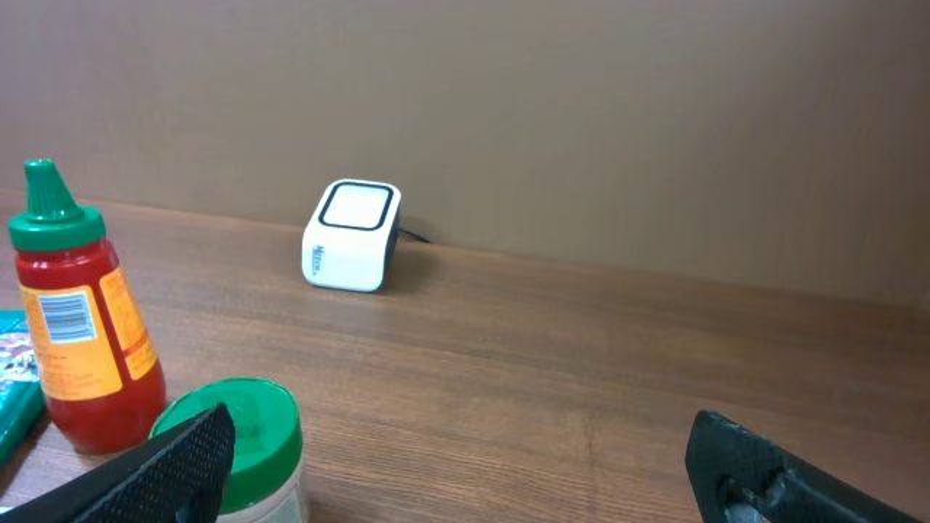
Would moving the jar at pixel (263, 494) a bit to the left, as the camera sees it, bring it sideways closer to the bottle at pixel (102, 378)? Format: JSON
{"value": "yes"}
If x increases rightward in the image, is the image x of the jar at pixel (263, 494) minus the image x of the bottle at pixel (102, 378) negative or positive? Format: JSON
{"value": "positive"}
